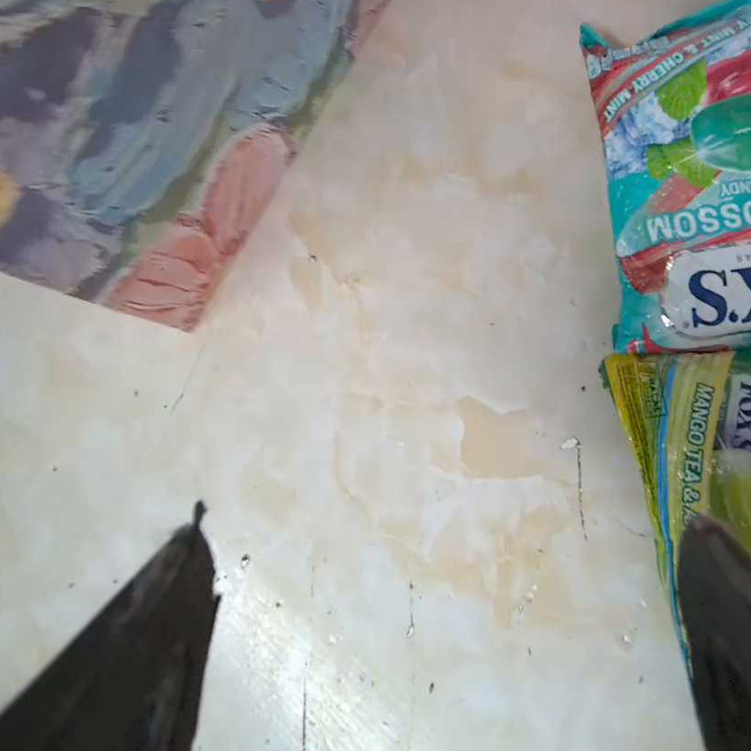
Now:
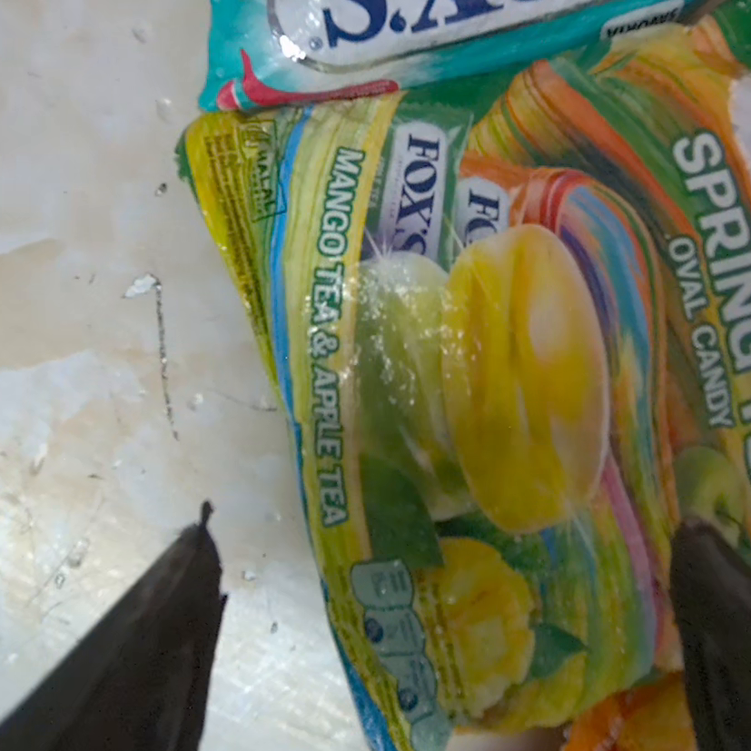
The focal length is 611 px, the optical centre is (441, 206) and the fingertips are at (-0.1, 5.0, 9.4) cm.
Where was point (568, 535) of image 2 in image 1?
out of view
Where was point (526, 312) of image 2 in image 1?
out of view
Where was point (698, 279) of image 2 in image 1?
out of view
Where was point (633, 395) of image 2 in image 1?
out of view
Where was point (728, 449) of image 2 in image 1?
out of view
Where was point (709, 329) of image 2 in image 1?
out of view
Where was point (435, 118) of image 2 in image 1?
out of view
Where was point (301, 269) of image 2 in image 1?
[677, 449]
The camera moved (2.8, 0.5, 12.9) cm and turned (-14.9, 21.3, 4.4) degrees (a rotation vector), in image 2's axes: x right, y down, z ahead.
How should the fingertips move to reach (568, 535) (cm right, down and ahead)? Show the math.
In image 1: out of view, so can't triangulate
Estimated depth ≈ 11.3 cm
Right of the camera ≈ 2.4 cm
Down from the camera ≈ 5.7 cm
From the fingertips = (right, down, depth) − fingertips = (2.4, 5.7, 11.3) − (-0.1, 5.0, 9.4) = (2.5, 0.7, 1.9) cm
Would closing now pinch that exact spot? maybe
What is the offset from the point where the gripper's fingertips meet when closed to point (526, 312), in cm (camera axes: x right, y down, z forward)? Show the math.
In image 1: out of view, so can't triangulate
Estimated depth ≈ 11.5 cm
Right of the camera = (x − centre x) × depth ÷ focal length = (526 − 441) × 11.5 ÷ 611 = 1.6 cm
Down from the camera = (y − centre y) × depth ÷ focal length = (312 − 206) × 11.5 ÷ 611 = 2.0 cm
From the fingertips = (right, down, depth) − fingertips = (1.6, 2.0, 11.5) − (-0.1, 5.0, 9.4) = (1.7, -3.0, 2.1) cm
Would closing now pinch that exact spot? no
